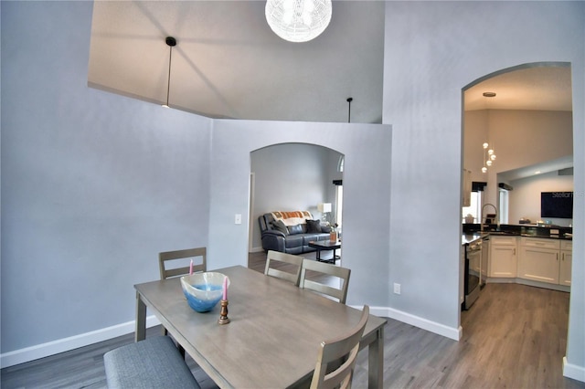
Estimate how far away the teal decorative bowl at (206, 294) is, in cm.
145.8
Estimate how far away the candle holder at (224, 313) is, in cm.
137.1
